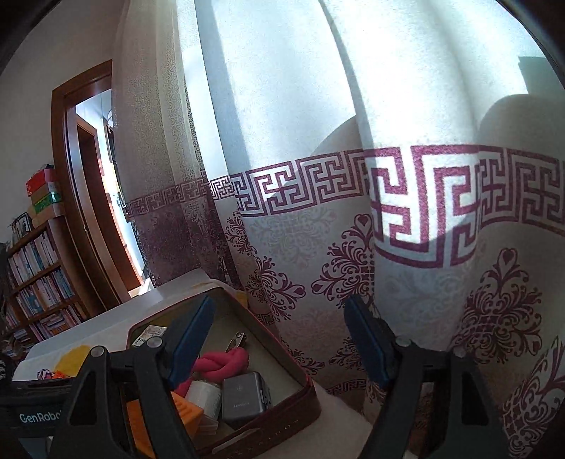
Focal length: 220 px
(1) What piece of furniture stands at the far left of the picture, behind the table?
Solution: A bookshelf
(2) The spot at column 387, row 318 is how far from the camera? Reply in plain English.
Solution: I'd say 0.103 meters.
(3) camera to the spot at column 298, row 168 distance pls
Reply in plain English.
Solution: It's 0.202 meters away.
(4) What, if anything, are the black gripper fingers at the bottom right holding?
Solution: Nothing
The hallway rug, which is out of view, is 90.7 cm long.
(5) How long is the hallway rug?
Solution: 90.7 cm
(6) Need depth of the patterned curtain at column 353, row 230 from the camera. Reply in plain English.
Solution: Close to 0.233 meters.
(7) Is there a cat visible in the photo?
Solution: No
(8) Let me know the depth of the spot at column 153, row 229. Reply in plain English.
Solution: That's 0.520 meters.
